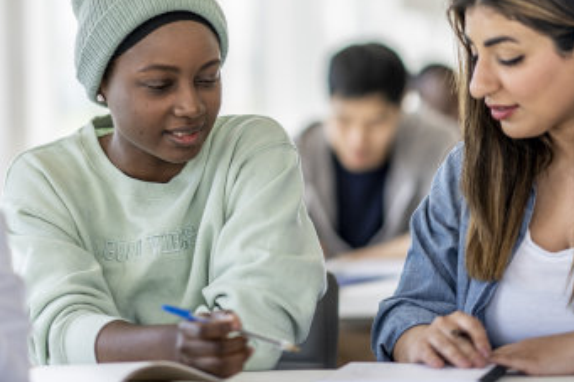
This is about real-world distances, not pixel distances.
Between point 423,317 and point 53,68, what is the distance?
17.6 ft

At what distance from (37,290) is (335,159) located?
8.26ft

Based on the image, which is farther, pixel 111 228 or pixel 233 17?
pixel 233 17

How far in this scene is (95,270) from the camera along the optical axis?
2.02 m

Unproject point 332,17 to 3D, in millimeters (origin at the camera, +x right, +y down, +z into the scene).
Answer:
(399, -1521, 11640)

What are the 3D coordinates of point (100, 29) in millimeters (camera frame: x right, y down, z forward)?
(-296, -256, 2086)

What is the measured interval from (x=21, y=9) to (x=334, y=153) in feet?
7.69

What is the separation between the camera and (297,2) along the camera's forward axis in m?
10.1

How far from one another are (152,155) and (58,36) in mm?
5205

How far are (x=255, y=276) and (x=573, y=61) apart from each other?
1.84 ft

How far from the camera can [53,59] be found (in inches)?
280

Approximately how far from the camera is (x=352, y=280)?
347cm

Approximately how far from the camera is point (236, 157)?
2125mm

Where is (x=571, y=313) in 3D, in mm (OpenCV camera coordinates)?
(415, 179, 1969)

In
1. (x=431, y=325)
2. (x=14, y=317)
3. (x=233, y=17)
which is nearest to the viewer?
(x=14, y=317)

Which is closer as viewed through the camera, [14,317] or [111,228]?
[14,317]

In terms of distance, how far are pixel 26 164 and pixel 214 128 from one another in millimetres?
313

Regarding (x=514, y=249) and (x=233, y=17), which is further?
(x=233, y=17)

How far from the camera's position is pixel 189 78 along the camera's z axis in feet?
6.72

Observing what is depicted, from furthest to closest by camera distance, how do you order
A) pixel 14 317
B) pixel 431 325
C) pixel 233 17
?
pixel 233 17 > pixel 431 325 > pixel 14 317

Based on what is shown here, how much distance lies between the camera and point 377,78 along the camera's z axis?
430 centimetres

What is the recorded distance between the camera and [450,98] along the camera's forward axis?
22.1ft

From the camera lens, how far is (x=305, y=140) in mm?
4468
